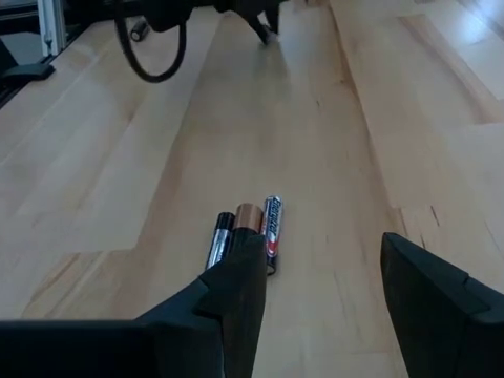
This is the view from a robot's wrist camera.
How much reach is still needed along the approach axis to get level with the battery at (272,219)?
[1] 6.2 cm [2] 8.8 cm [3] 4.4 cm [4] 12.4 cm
1
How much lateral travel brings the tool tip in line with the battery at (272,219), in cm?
Left by 1.7 cm
